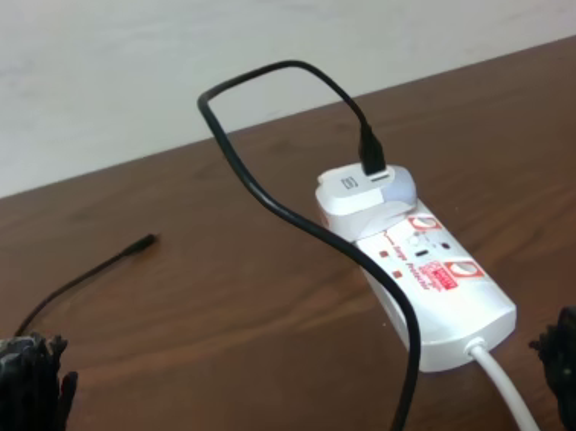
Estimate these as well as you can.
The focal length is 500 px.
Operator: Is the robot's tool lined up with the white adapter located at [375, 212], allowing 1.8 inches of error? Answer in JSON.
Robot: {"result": false}
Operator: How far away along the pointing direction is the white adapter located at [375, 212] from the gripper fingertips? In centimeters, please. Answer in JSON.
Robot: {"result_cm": 23.4}
